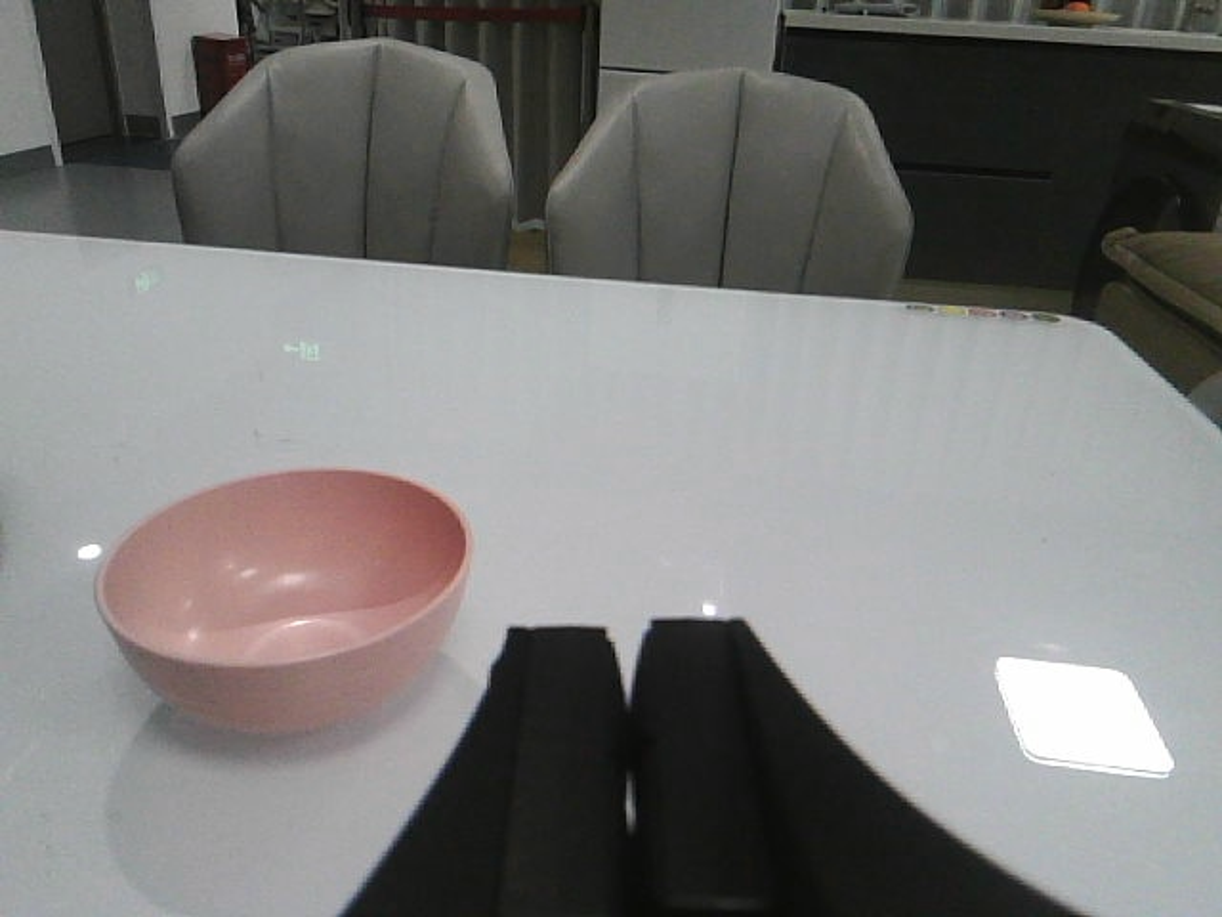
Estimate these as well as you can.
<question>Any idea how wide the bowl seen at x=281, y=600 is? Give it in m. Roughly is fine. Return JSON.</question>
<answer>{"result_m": 0.12}</answer>
